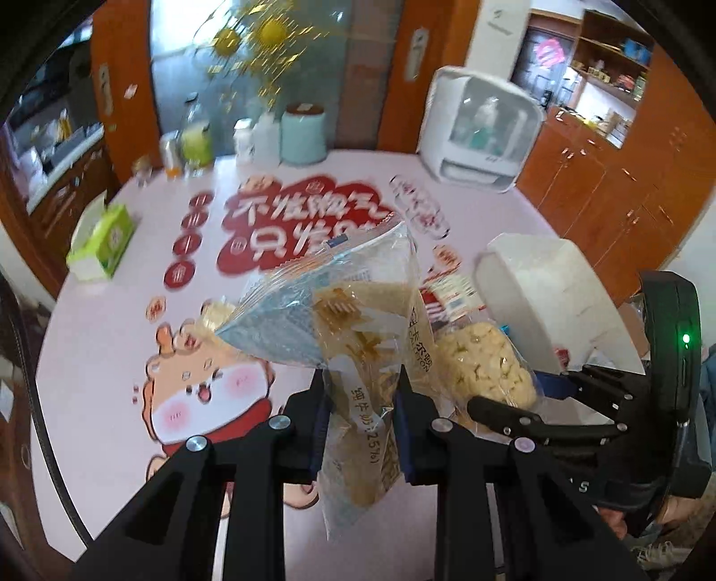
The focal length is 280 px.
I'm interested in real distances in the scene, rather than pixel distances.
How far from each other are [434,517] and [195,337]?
350 millimetres

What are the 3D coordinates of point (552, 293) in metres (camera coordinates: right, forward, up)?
(0.378, 0.431, 0.018)

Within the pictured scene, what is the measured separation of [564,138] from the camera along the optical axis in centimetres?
129.7

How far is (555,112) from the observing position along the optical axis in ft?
4.186

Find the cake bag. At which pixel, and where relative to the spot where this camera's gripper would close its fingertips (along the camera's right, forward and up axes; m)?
[358,358], offset (0.001, -0.028, 0.014)

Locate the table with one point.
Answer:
(112, 313)

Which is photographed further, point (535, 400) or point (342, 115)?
point (342, 115)

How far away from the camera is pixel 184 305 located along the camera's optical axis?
1.066ft

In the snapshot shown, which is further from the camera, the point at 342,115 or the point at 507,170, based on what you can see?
the point at 342,115

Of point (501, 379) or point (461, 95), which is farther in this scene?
point (461, 95)

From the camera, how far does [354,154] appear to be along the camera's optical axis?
2.070ft

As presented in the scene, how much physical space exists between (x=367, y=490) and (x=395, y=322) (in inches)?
3.38

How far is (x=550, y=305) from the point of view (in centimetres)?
41.3

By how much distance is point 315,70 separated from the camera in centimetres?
47.9

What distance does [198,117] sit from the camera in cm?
42.9

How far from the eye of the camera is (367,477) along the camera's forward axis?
111 mm

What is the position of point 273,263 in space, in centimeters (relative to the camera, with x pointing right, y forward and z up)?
(-12.0, 38.7, 5.8)

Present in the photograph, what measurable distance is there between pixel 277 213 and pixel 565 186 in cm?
204.6

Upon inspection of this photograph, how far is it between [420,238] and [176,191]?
0.526 m
